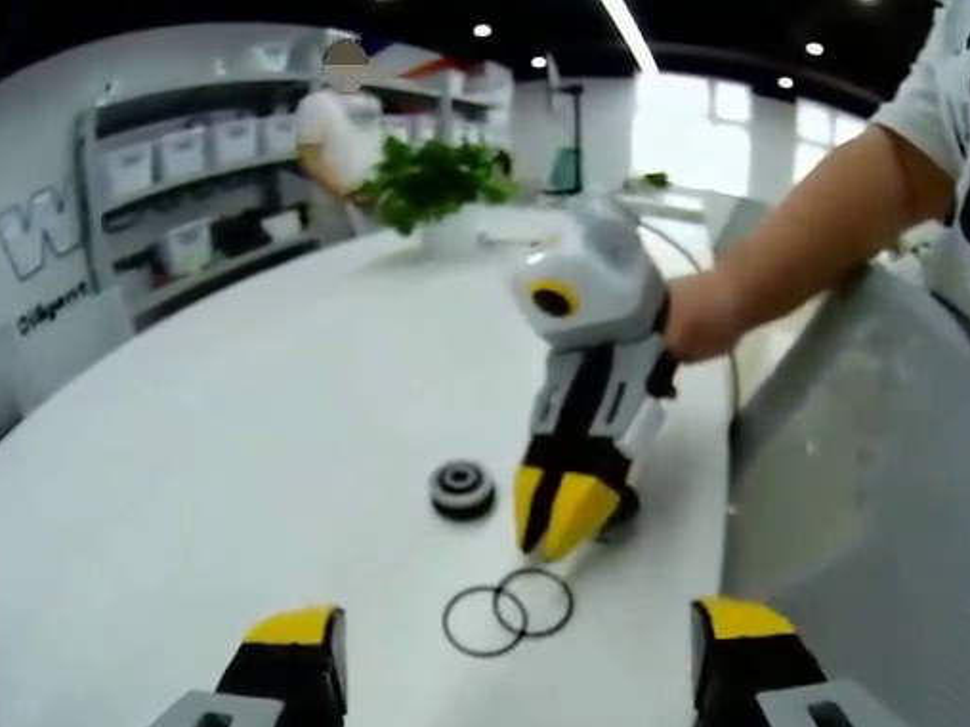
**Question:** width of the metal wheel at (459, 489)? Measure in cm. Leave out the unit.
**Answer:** 4.2

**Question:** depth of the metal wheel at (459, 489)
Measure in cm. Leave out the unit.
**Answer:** 25.3

